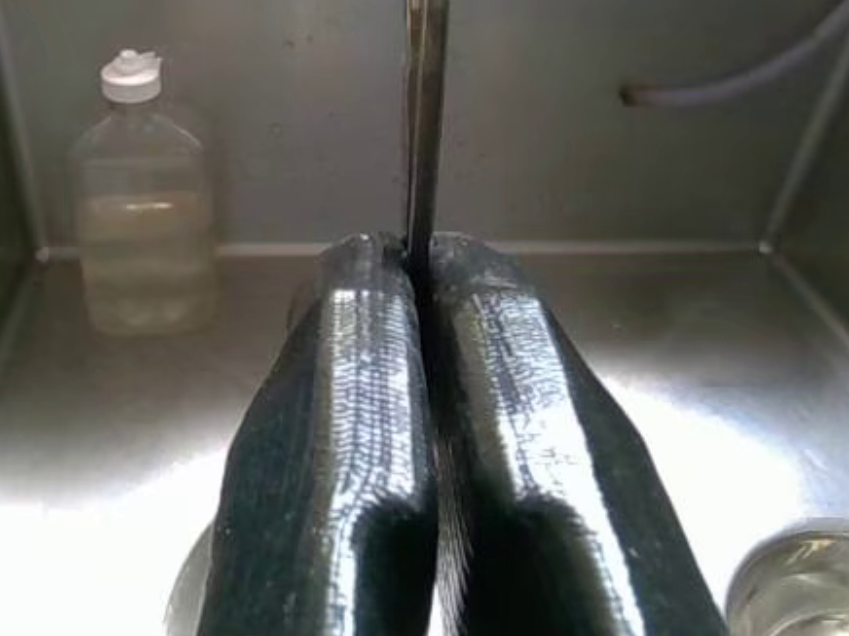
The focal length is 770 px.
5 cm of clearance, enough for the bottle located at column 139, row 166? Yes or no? no
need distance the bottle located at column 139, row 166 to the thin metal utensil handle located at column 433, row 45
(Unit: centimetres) 35.9
